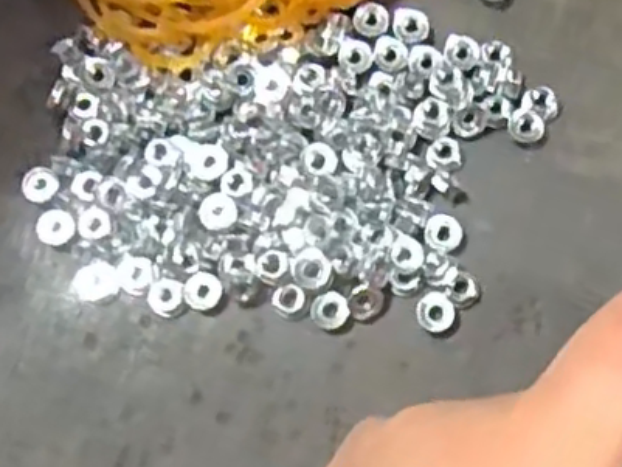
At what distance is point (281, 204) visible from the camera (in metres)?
0.219

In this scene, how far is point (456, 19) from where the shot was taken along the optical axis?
230 millimetres

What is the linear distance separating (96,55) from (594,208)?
12.9cm

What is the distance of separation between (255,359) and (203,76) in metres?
0.071

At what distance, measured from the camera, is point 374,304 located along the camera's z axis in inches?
8.45

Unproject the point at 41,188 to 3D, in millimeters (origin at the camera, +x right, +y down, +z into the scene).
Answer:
(-65, -11, 230)

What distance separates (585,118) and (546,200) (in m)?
0.024

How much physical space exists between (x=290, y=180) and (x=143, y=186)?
3.6 centimetres

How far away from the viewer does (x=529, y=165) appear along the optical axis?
22.1cm

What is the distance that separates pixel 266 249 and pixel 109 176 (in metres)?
0.043

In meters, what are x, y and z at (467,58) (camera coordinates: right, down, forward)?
(0.039, -0.044, 0.225)

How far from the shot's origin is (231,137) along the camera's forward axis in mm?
226

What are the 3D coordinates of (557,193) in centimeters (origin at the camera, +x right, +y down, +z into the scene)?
(6.1, -1.0, 21.9)

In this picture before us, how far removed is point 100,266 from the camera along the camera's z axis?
0.741ft

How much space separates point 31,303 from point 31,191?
27 mm

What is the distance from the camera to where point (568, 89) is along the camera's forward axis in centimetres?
22.5

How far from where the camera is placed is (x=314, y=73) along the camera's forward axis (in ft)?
0.744

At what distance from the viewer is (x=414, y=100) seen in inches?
8.82
